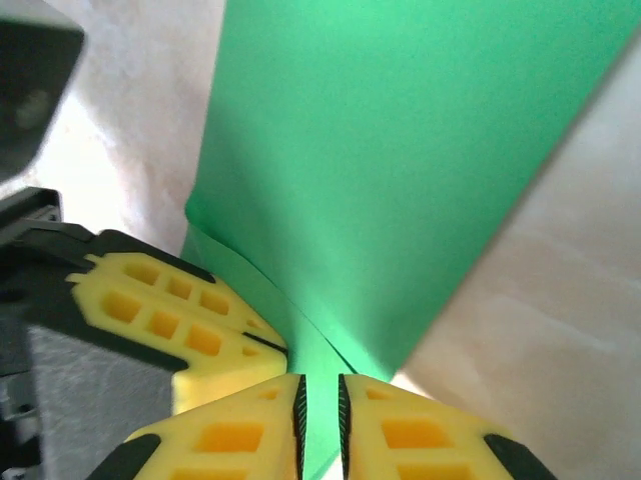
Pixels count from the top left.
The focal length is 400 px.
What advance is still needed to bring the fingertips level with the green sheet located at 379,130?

The green sheet located at 379,130: 2.1 cm.

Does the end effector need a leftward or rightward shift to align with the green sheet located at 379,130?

Right, as far as I can tell.

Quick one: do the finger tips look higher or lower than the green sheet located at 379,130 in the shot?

The finger tips are lower in the shot.

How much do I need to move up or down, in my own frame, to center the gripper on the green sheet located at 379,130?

Looks like 5.7 cm up.

